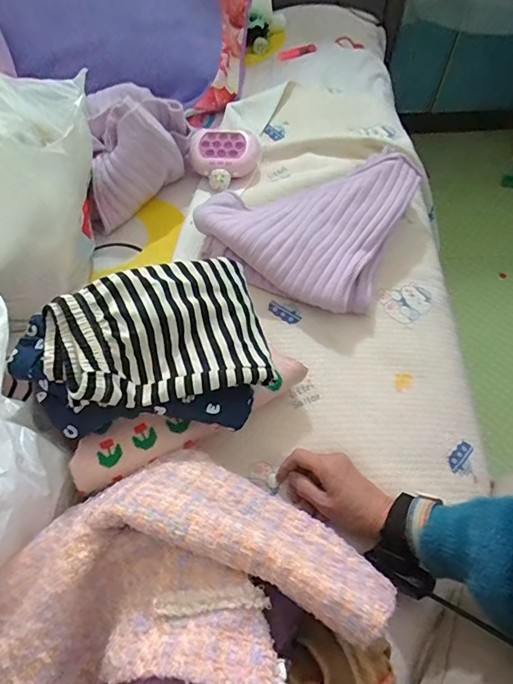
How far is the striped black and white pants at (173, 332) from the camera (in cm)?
48.9
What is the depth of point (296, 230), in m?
0.67
